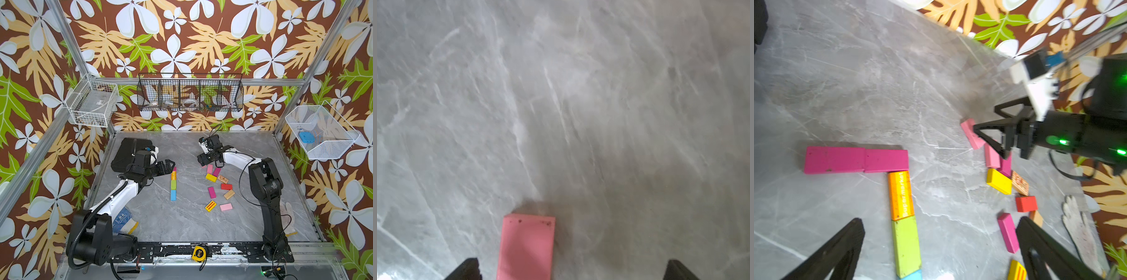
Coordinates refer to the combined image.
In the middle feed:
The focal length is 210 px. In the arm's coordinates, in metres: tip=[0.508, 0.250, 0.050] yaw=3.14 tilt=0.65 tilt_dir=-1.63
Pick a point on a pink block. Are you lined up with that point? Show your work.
Pink block: pixel (525, 276)
Spot straight below the gripper: (571, 252)
Offset right in the picture ≈ -0.025 m
Offset up in the picture ≈ -0.008 m
Picture right, in the arm's axes = (cos(yaw), sin(yaw)) = (cos(3.14), sin(3.14)) = (-1.000, 0.002)
Picture up, in the arm's axes = (-sin(yaw), cos(yaw)) = (-0.002, -1.000)
Move = offset right × picture right + offset up × picture up = -0.025 × (-1.000, 0.002) + (-0.008) × (-0.002, -1.000) = (0.025, 0.008) m
Goal = tip + move = (0.508, 0.250) + (0.025, 0.008) = (0.533, 0.258) m
Length of the move = √(0.025² + 0.008²) = 0.026 m
Lined up (within 0.02 m)? 0.026 ≥ 0.02, so no
